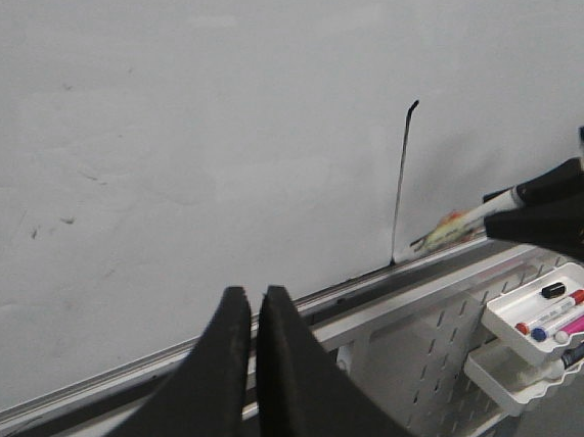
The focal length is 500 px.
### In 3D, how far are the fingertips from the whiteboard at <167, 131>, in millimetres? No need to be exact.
Close to 183 mm.

